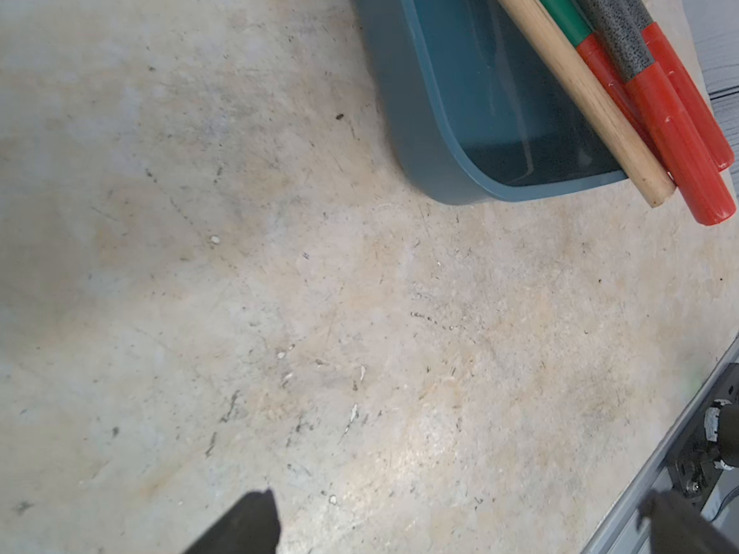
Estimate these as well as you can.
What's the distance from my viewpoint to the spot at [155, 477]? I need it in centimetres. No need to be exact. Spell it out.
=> Twenty-one centimetres
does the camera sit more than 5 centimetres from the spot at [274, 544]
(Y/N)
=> Y
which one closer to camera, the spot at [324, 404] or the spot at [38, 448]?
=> The spot at [38, 448]
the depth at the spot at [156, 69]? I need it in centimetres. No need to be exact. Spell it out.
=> Twenty-three centimetres
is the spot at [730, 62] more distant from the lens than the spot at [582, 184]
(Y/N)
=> Y
